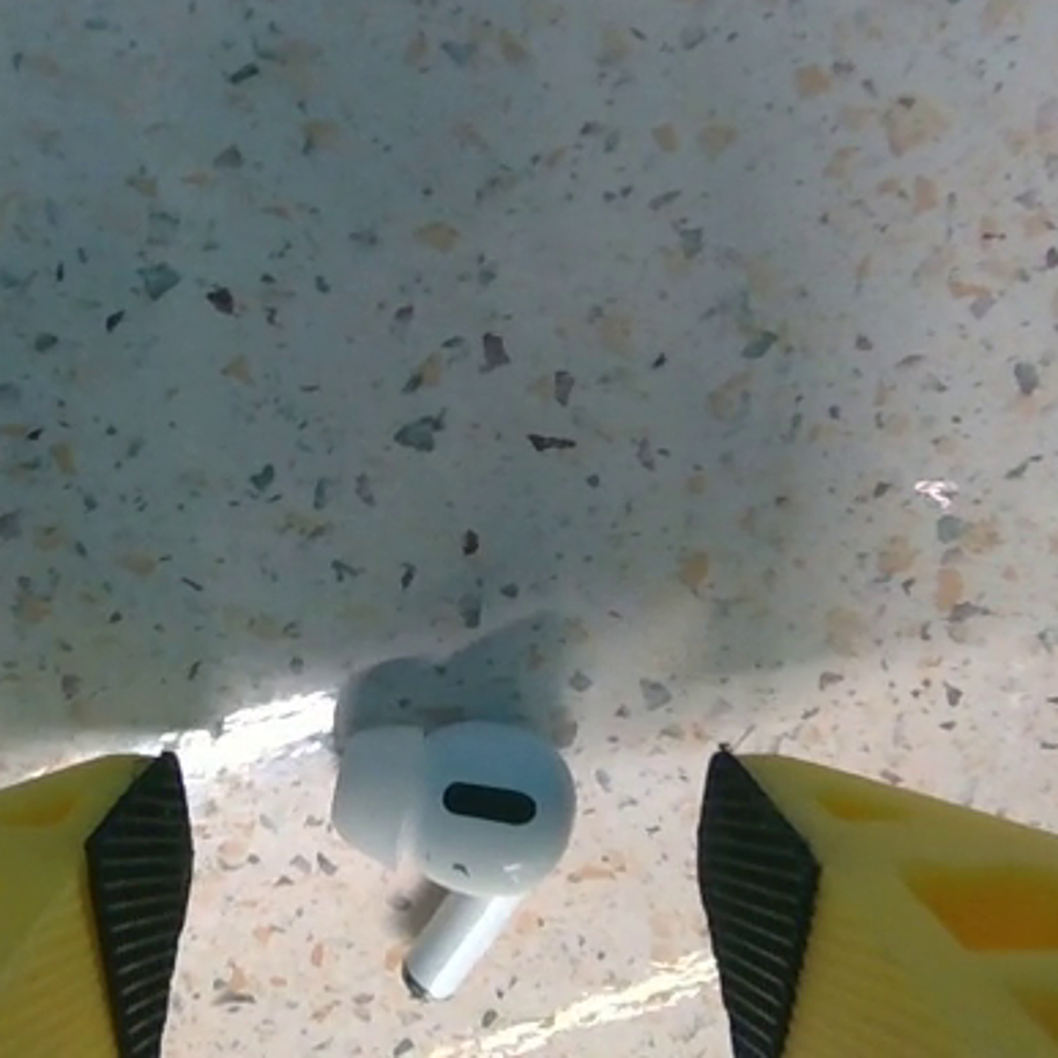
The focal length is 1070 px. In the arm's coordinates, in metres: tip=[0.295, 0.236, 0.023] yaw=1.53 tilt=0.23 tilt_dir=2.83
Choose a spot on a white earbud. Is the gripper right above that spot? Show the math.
White earbud: pixel (468, 799)
Going straight down, the gripper lands at: (440, 787)
Gap right in the image ≈ 0.003 m
Gap up in the image ≈ -0.001 m
Image right, in the arm's axes = (cos(yaw), sin(yaw)) = (cos(1.53), sin(1.53)) = (0.041, 0.999)
Image up, in the arm's axes = (-sin(yaw), cos(yaw)) = (-0.999, 0.041)
Move = gap right × image right + gap up × image up = 0.003 × (0.041, 0.999) + (-0.001) × (-0.999, 0.041) = (0.001, 0.003) m
New position = tip + move = (0.295, 0.236) + (0.001, 0.003) = (0.296, 0.239) m
Distance to move = √(0.001² + 0.003²) = 0.003 m
Lined up (within 0.02 m)? 0.003 < 0.02, so yes
